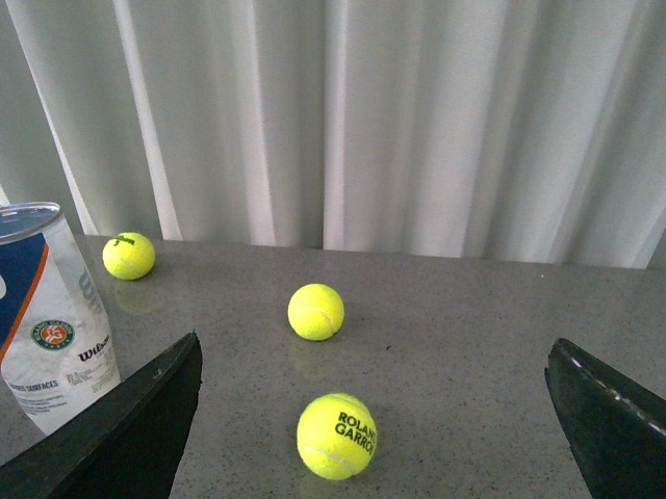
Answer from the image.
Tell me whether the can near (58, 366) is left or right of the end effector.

The can near (58, 366)? left.

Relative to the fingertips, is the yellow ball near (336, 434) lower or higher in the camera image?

In the camera image, the yellow ball near (336, 434) appears lower than the fingertips.

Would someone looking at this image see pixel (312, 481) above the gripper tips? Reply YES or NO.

NO.

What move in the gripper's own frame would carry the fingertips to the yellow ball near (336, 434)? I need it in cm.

Move the gripper 0.6 centimetres left, 21.8 centimetres down and 13.7 centimetres forward.

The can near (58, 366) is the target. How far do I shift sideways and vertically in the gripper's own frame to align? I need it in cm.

The alignment correction needed for the can near (58, 366) in the gripper's frame is 21.2 centimetres left and 15.5 centimetres down.

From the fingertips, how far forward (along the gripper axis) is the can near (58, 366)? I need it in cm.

Close to 14.5 centimetres.

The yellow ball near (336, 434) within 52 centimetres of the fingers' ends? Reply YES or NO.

YES

